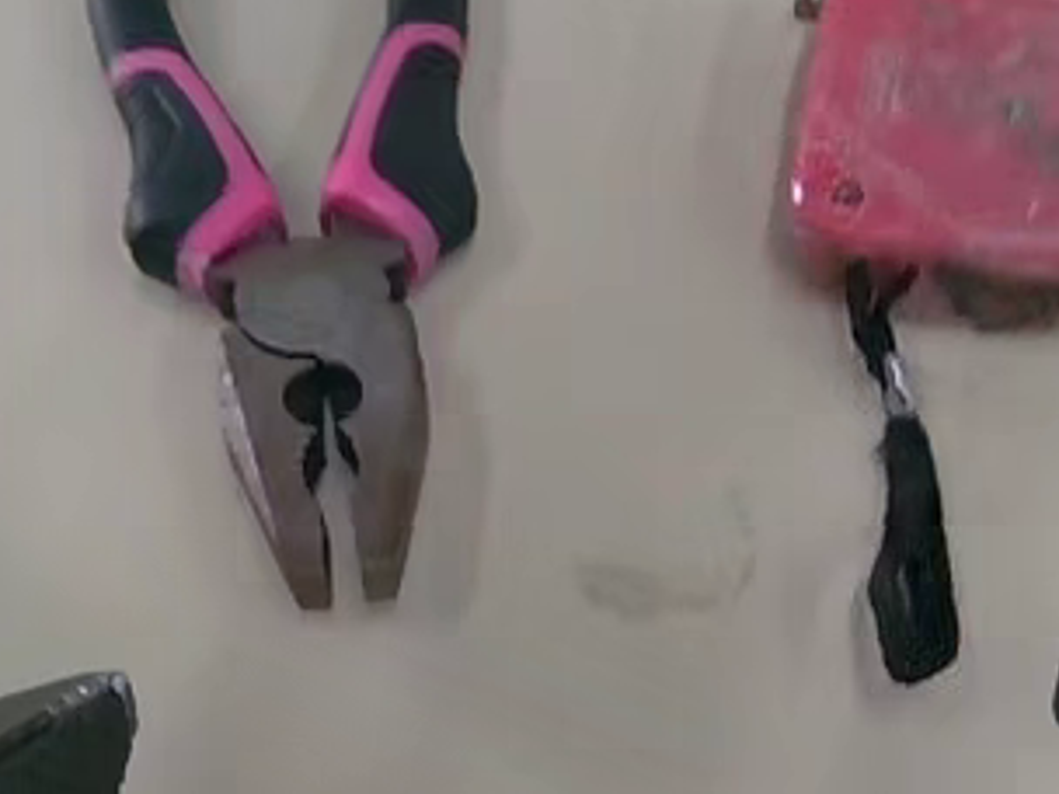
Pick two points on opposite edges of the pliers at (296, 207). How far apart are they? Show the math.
Real size ≈ 5.4 cm
Edge pixels: (123, 222), (474, 193)
Size in the image = √((474 − 123)² + (222 − 193)²) = 352 px
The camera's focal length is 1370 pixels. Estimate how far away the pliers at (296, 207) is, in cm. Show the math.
Distance = focal length × real size ÷ size in the image = 1370 × 5.4 ÷ 352 = 21.0 cm
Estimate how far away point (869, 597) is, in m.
0.187
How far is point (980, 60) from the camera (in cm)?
21.9
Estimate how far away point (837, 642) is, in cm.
18.4
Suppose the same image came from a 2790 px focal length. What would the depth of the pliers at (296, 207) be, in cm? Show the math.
Distance = focal length × real size ÷ size in the image = 2790 × 5.4 ÷ 352 = 42.8 cm
